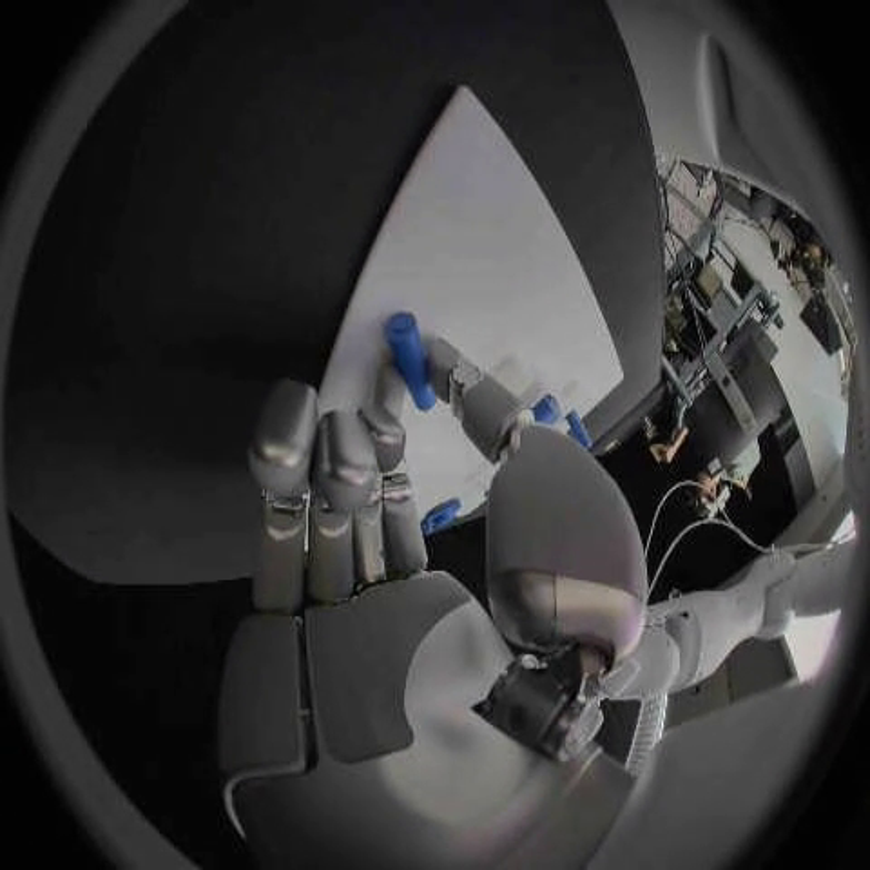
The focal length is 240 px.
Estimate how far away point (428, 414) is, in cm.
17.4
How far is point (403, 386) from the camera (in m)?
0.13
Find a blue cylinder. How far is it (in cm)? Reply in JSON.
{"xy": [403, 336], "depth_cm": 10.0}
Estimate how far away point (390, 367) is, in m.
0.12
